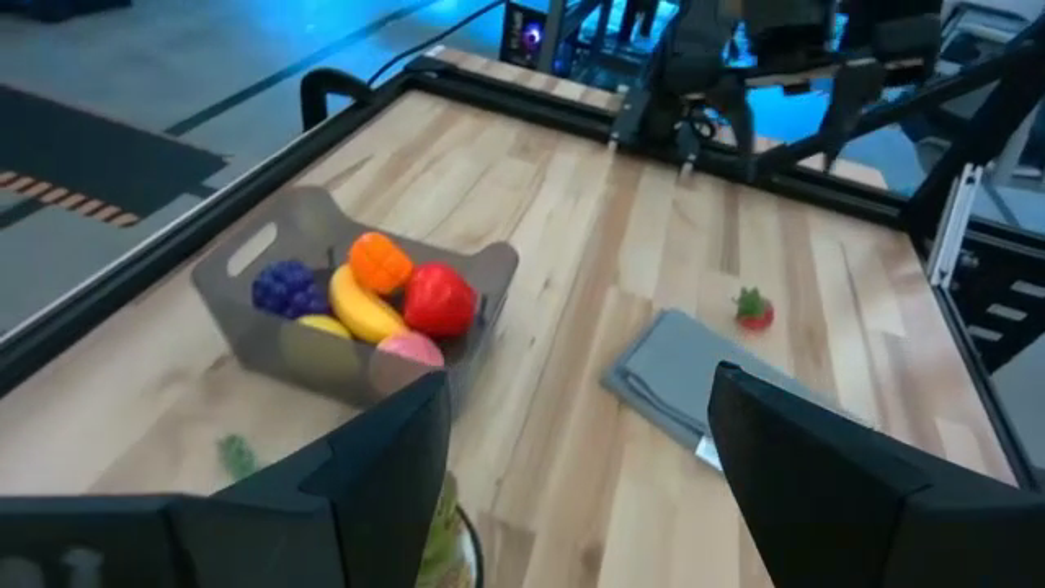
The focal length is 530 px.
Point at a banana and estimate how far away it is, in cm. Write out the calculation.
Position in the image: (371, 319)
Opposite edges: (347, 325), (376, 294)
Apparent size = sqrt((376 - 347)^2 + (325 - 294)^2) = 42 px
Physical size ≈ 3.2 cm
Depth = focal length * physical size / apparent size = 530 * 3.2 / 42 = 40.4 cm
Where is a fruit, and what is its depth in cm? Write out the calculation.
Position in the image: (379, 262)
Opposite edges: (355, 240), (401, 287)
Apparent size = sqrt((401 - 355)^2 + (287 - 240)^2) = 66 px
Physical size ≈ 5.2 cm
Depth = focal length * physical size / apparent size = 530 * 5.2 / 66 = 41.8 cm
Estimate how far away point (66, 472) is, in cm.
31.7
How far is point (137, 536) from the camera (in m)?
0.036
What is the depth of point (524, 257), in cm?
53.7
